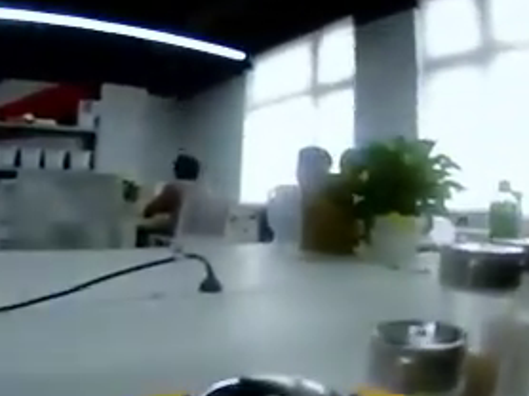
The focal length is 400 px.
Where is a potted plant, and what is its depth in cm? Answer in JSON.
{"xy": [396, 183], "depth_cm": 105.9}
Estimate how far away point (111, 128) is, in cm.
496.7
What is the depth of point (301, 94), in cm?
392.8
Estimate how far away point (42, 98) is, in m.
4.43
